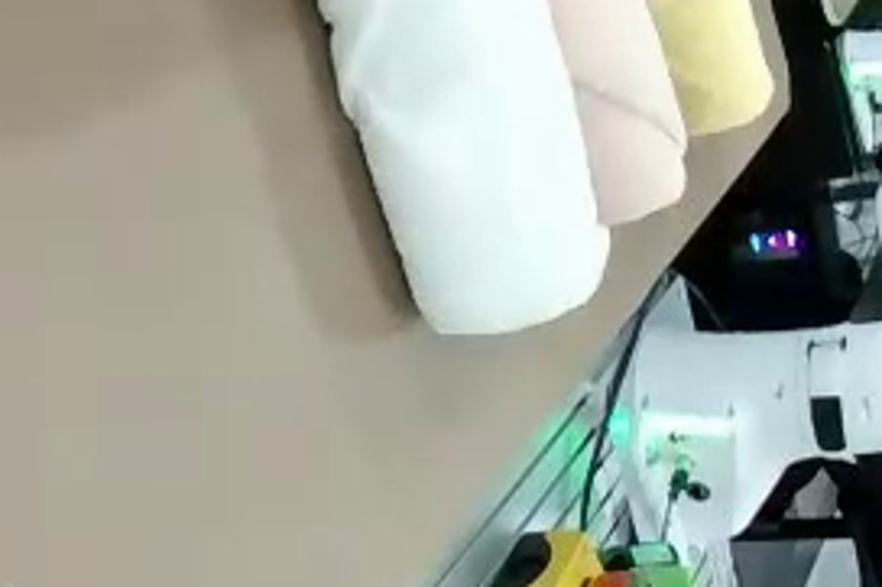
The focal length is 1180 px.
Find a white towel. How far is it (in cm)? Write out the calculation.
Pixel: (452, 76)
Edge pixels: (341, 90), (553, 28)
Span in pixels = sqrt((553 - 341)^2 + (90 - 28)^2) = 221 px
Real span ≈ 8.5 cm
Distance from the camera = focal length * real span / span in pixels = 1180 * 8.5 / 221 = 45.4 cm
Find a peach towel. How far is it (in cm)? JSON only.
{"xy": [617, 69], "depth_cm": 54.3}
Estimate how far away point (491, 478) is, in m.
0.527
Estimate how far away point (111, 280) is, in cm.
36.1
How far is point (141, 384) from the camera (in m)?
0.367
